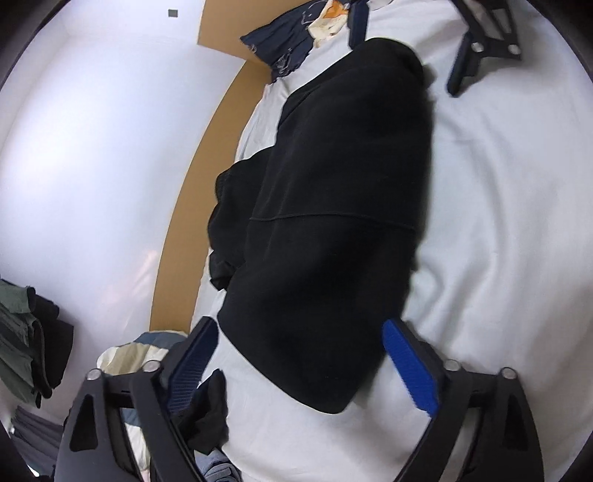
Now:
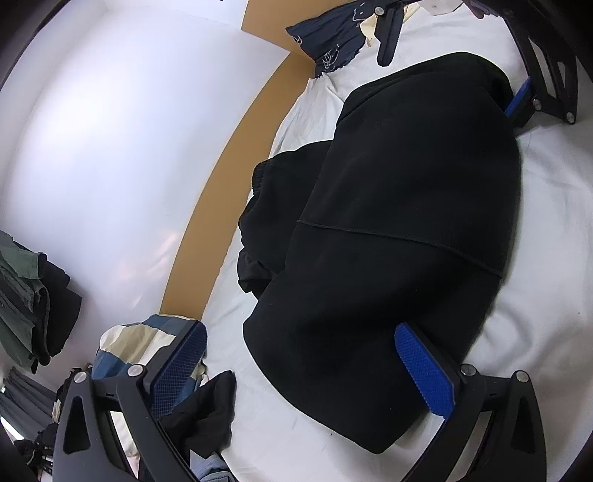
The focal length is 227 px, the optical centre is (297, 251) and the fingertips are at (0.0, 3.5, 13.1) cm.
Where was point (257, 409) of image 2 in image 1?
[243, 396]
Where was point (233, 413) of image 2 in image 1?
[226, 408]
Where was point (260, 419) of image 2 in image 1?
[246, 404]
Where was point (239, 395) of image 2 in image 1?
[229, 390]
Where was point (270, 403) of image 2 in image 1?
[252, 387]
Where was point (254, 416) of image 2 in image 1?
[242, 404]
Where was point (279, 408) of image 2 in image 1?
[259, 389]
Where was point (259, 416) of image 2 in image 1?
[246, 402]
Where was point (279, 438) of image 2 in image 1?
[261, 415]
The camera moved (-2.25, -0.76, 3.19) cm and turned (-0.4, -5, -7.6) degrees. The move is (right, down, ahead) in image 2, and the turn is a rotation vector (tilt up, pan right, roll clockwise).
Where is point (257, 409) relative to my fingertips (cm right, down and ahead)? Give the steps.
Match in image 1: (243, 396)
Lens distortion: too large to triangulate
Depth by eye ~ 18.8 cm
Right of the camera ~ -4.1 cm
Down from the camera ~ 16.1 cm
From the fingertips = (right, down, depth) - fingertips = (-4.1, 16.1, 18.8) - (0.0, 3.5, 13.1) = (-4.1, 12.6, 5.7) cm
Would the fingertips close on that exact spot? no
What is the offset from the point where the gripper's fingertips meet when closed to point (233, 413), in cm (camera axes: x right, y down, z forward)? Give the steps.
Match in image 1: (226, 408)
Lens distortion: too large to triangulate
Depth by eye ~ 24.0 cm
Right of the camera ~ -8.7 cm
Down from the camera ~ 21.7 cm
From the fingertips = (right, down, depth) - fingertips = (-8.7, 21.7, 24.0) - (0.0, 3.5, 13.1) = (-8.7, 18.2, 10.9) cm
Would the fingertips close on that exact spot? no
